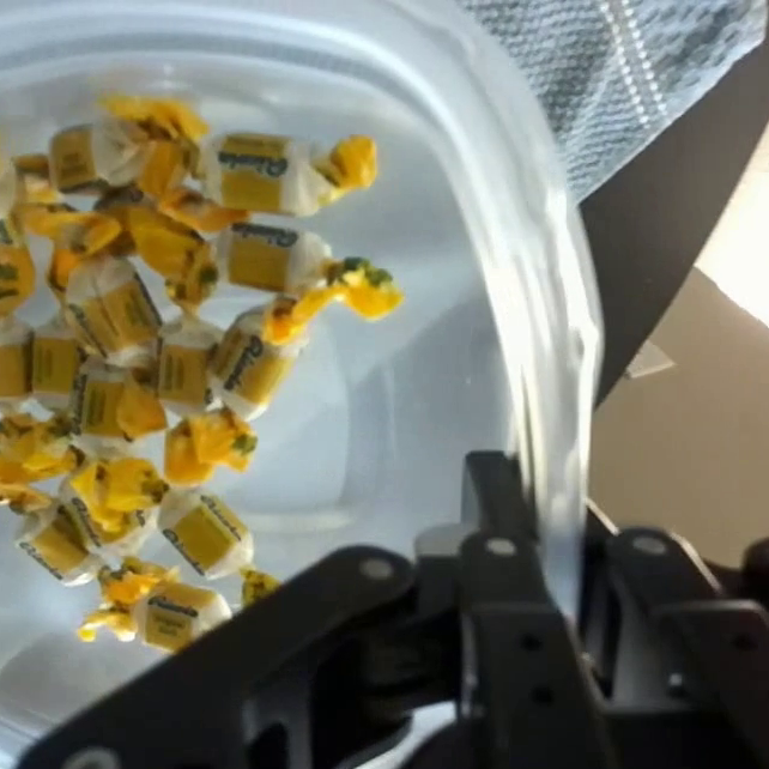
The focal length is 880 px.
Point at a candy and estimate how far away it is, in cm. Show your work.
Location: (267, 175)
Edge pixels: (285, 213), (287, 138)
Apparent size = √((287 - 285)² + (213 - 138)²) = 75 px
Physical size ≈ 1.5 cm
Distance from the camera = focal length · physical size / apparent size = 880 · 1.5 / 75 = 17.6 cm
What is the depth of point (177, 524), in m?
0.209
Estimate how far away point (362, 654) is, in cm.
11.6
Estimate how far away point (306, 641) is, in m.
0.105
